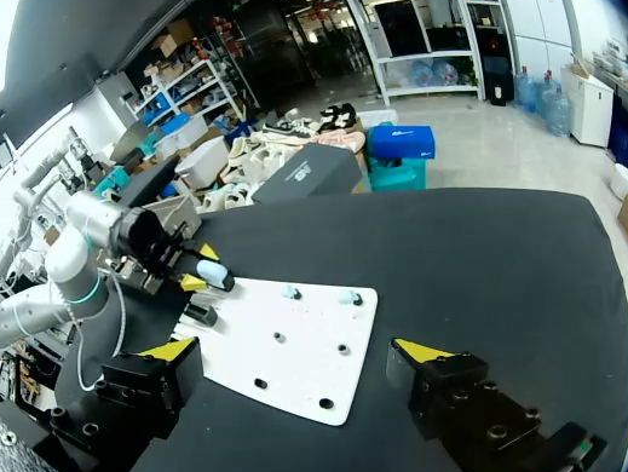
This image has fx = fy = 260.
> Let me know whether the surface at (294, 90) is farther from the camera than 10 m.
no
